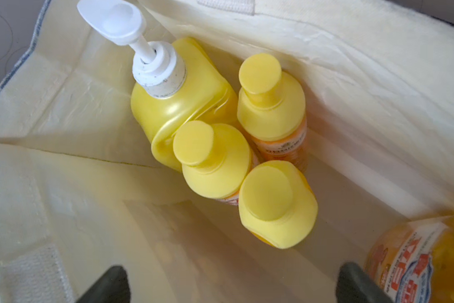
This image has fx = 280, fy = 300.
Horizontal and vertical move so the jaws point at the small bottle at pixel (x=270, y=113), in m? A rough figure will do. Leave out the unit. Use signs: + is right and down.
(+0.03, +0.00)
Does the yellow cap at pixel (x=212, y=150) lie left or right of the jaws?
left
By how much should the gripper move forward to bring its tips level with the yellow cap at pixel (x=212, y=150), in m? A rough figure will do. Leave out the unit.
0.08
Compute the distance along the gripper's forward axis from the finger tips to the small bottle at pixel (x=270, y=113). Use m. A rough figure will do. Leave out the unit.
0.12
